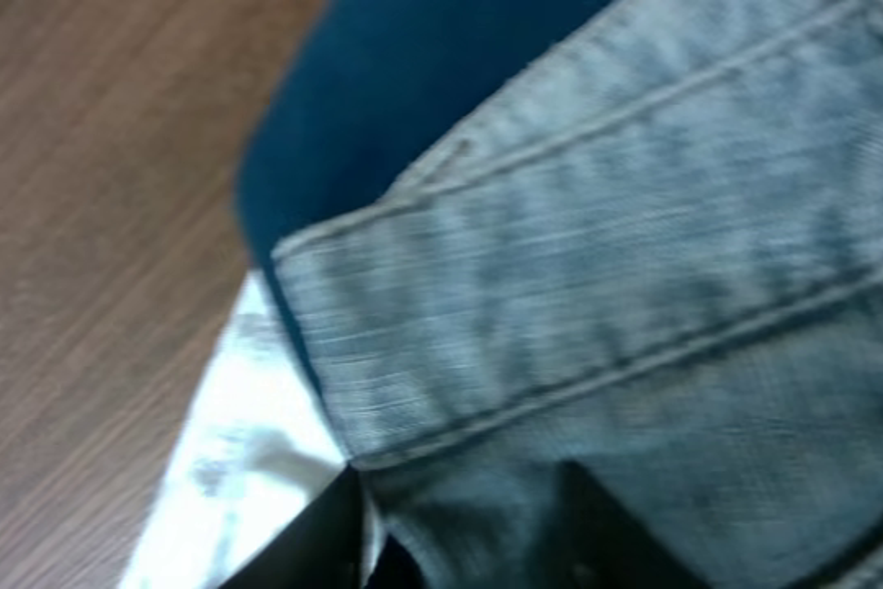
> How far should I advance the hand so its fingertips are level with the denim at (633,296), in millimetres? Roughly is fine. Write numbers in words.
Twenty-three millimetres.
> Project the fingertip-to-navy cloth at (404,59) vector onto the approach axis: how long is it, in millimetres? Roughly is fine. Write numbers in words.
Sixty-three millimetres.
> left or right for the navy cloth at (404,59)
Left.
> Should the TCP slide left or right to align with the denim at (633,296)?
Right.
